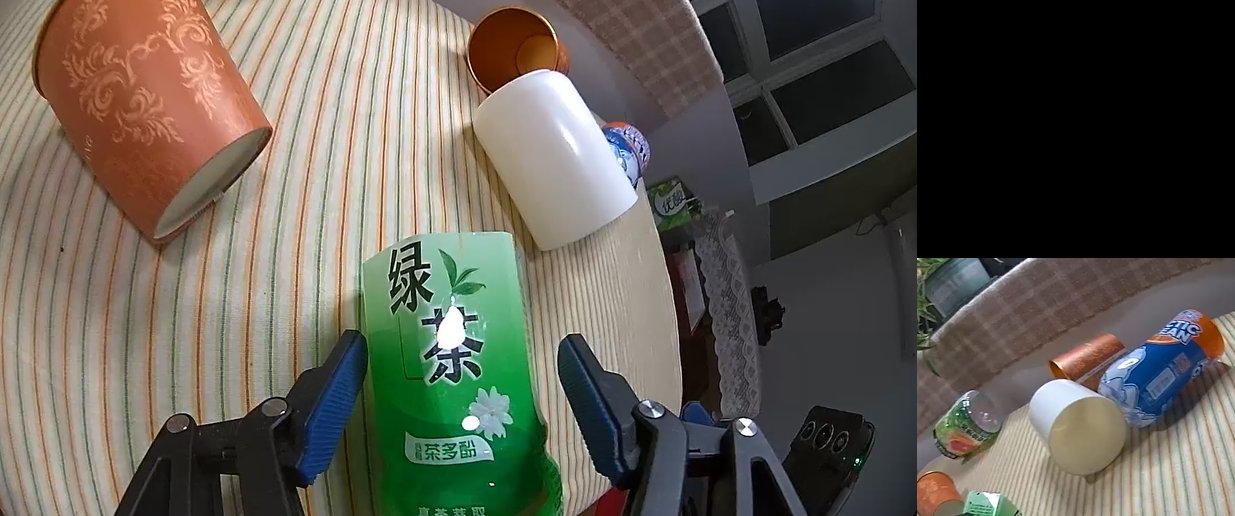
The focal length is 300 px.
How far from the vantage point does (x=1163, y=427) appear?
0.870 ft

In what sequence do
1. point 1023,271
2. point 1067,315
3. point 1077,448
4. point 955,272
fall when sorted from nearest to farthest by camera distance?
point 1077,448 < point 1023,271 < point 1067,315 < point 955,272

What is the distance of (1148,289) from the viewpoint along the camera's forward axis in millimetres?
420

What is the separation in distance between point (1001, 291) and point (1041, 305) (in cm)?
6.7

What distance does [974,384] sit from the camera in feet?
1.753

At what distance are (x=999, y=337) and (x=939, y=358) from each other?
0.125m

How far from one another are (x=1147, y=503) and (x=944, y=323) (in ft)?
1.483

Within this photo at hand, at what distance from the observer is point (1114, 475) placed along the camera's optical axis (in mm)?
252

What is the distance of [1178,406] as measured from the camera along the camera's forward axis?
27.7 cm

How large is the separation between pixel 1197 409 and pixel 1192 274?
0.243 meters

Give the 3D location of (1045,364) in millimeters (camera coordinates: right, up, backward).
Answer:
(-51, 39, -502)

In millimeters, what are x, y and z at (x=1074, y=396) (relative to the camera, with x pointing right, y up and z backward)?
(-2, -8, -252)

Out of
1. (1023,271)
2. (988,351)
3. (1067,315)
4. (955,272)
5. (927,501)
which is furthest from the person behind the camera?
(955,272)

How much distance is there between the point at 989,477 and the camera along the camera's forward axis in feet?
1.255

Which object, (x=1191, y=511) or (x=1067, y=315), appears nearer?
(x=1191, y=511)

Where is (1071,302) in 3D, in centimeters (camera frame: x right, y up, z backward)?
(-1.0, 12.8, -44.2)

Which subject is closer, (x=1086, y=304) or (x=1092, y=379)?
(x=1092, y=379)

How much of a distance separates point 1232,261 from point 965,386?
48.9 centimetres

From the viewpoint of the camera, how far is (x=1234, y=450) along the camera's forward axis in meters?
0.199

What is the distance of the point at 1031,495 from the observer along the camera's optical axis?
298 millimetres

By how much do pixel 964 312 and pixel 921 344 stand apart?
0.086 m

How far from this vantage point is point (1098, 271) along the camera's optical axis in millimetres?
412
